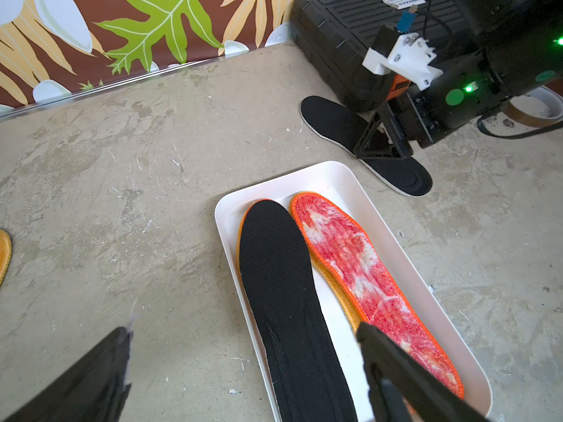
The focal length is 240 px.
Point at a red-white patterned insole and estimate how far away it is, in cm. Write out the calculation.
Location: (341, 247)
Opposite edges: (359, 311), (395, 283)
Size in the image = √((395 − 359)² + (311 − 283)²) = 46 px
True size ≈ 5.1 cm
Distance from the camera = focal length × true size ÷ size in the image = 240 × 5.1 ÷ 46 = 26.6 cm
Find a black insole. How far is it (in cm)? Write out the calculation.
Location: (275, 266)
Opposite edges: (257, 325), (320, 307)
Size in the image = √((320 − 257)² + (325 − 307)²) = 66 px
True size ≈ 6.7 cm
Distance from the camera = focal length × true size ÷ size in the image = 240 × 6.7 ÷ 66 = 24.4 cm
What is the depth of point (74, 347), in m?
0.260
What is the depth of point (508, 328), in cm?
25.8
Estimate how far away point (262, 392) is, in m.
0.239
